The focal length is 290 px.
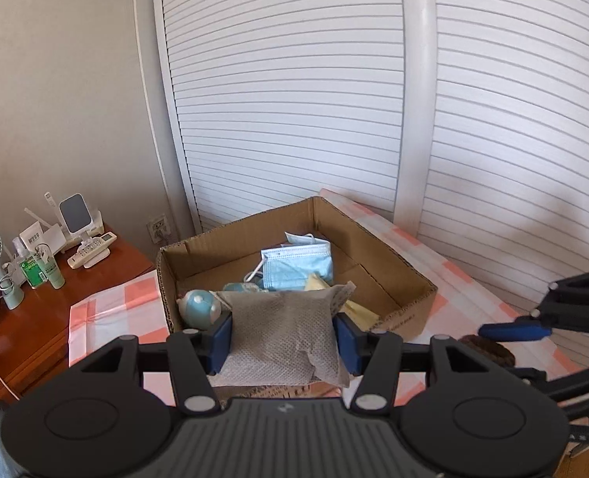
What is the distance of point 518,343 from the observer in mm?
271

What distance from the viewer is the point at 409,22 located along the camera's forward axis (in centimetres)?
31.9

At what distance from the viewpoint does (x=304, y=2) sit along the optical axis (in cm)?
41.8

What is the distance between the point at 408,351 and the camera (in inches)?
3.68

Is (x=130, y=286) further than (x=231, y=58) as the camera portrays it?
No

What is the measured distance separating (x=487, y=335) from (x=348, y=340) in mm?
137

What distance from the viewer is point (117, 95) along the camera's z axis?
0.69 metres

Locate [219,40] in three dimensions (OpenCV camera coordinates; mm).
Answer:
(-179, -491, 579)

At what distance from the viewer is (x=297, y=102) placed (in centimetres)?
56.1

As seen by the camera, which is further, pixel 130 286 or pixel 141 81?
pixel 141 81

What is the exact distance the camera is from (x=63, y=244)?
0.57 m

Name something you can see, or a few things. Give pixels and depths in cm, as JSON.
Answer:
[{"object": "grey pouch", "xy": [284, 334], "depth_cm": 13.6}, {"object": "open box", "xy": [398, 260], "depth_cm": 31.3}]

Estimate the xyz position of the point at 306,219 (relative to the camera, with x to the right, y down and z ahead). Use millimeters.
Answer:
(19, -31, 463)

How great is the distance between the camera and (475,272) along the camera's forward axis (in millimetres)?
461

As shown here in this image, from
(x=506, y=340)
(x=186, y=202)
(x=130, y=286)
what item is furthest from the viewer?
(x=186, y=202)

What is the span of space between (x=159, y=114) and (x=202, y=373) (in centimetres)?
96.9

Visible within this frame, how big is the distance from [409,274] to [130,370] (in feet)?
0.96

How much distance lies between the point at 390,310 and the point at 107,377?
1.047ft
